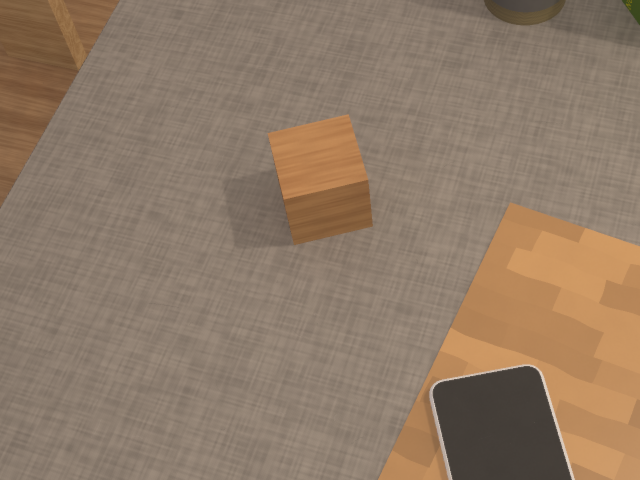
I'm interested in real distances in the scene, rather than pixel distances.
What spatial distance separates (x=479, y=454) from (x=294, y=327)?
0.509 ft

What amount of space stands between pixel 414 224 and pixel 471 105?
0.384ft

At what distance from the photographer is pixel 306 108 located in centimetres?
82.2

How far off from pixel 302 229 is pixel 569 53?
0.871 feet

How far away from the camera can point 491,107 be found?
2.642ft

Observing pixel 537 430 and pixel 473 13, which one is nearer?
pixel 537 430

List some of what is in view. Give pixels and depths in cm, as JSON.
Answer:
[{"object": "block", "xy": [321, 179], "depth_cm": 71.2}]

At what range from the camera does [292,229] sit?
739mm

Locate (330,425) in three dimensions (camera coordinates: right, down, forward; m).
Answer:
(0.007, 0.121, 0.681)

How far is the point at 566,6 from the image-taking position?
0.85m

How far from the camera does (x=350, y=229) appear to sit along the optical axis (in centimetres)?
75.5

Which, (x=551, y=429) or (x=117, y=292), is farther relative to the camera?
(x=117, y=292)

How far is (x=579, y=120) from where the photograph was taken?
2.594 feet

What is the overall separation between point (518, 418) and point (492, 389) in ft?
0.08

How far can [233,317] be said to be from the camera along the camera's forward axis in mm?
730

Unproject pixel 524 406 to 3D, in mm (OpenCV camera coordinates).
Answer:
(130, 106, 663)

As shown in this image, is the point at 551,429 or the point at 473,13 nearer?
the point at 551,429

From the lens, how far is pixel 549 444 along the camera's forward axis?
25.53 inches
